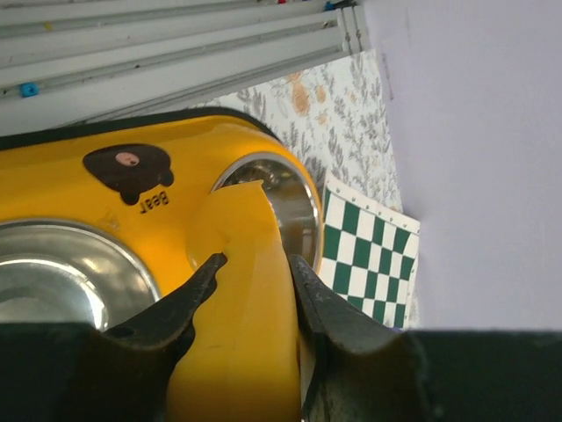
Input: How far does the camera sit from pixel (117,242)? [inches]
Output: 7.9 inches
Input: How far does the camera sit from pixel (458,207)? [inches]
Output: 22.0 inches
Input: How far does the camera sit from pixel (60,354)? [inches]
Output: 1.2 inches
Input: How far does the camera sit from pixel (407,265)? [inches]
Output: 23.8 inches
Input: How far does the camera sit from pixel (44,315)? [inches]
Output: 7.5 inches
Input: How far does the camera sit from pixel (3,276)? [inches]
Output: 6.7 inches
